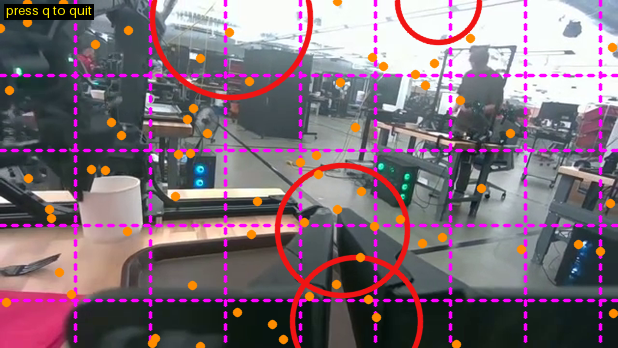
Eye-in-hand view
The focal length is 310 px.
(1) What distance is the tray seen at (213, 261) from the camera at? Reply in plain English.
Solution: Estimated at 2 ft.
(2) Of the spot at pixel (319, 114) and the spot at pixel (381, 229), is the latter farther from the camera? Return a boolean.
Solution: False
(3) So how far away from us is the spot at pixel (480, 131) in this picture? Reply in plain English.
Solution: Close to 11 ft.
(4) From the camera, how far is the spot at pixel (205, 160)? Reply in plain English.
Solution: The spot at pixel (205, 160) sits about 9 ft away.
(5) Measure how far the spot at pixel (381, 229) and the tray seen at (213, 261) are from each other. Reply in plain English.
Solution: Straight line: 8 ft.
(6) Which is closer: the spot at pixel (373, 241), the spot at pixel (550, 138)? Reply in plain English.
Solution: The spot at pixel (373, 241) is the nearer one.
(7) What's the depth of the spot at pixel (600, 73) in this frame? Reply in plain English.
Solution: Looks like 16 ft.
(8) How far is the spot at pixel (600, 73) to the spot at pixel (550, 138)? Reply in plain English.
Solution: About 4 ft, straight-line.
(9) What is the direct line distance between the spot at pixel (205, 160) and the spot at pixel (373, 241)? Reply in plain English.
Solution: Looks like 9 ft.
